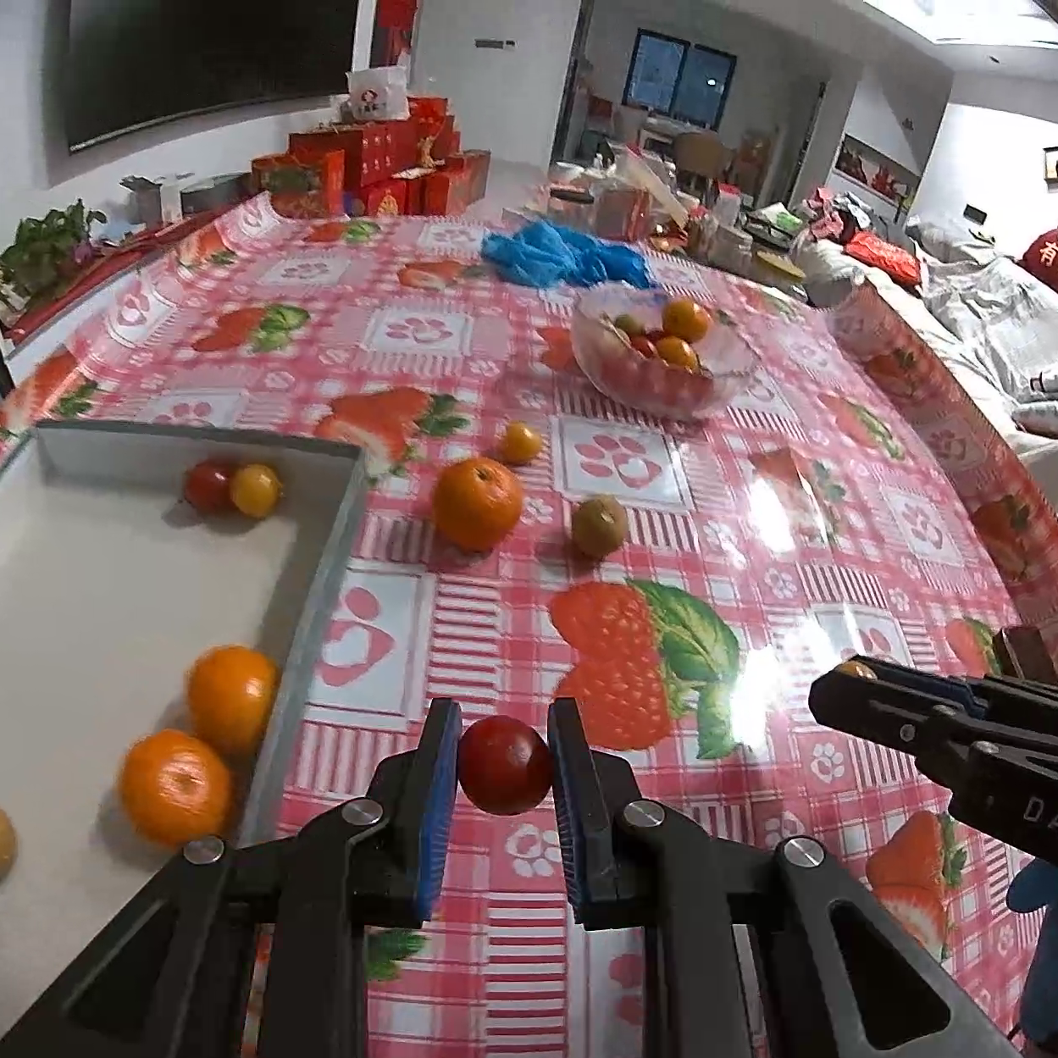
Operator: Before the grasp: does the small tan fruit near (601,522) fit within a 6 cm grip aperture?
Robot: Yes.
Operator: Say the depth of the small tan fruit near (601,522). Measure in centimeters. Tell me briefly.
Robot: About 21.7 cm.
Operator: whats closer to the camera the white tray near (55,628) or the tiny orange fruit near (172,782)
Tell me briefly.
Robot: The tiny orange fruit is closer.
